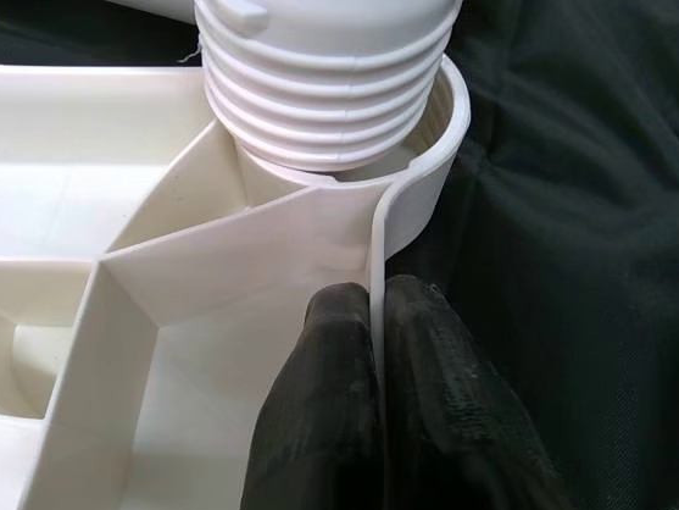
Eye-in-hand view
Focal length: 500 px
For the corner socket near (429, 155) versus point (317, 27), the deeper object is the corner socket near (429, 155).
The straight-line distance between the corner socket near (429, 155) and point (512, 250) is 4.5 cm.
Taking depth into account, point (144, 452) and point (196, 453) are 1.3 cm apart.
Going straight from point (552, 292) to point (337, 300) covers 7.8 cm.
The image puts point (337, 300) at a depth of 8.0 cm.
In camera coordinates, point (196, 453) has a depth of 12.0 cm.
